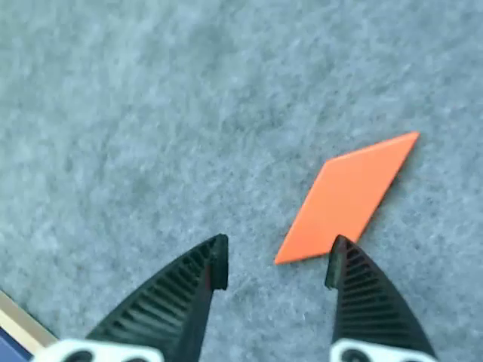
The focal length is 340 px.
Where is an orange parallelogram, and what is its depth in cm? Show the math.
Pixel: (352, 181)
Endpoints: (315, 179), (372, 213)
Apparent size = √((372 - 315)² + (213 - 179)²) = 66 px
True size ≈ 2.5 cm
Distance = focal length × true size / apparent size = 340 × 2.5 / 66 = 12.9 cm
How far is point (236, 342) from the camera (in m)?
0.167
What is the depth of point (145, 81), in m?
0.154
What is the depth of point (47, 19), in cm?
16.3
